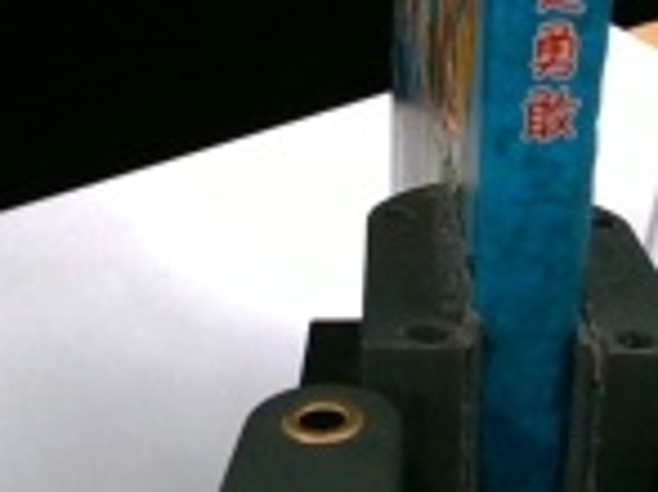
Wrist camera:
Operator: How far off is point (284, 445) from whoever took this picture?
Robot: 0.069 m
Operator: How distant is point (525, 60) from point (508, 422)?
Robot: 0.031 m
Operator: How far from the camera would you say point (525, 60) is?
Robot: 0.070 m
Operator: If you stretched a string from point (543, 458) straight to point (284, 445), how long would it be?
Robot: 0.027 m
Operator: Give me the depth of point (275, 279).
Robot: 0.375 m
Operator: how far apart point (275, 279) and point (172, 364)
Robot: 0.055 m
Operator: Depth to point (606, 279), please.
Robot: 0.089 m
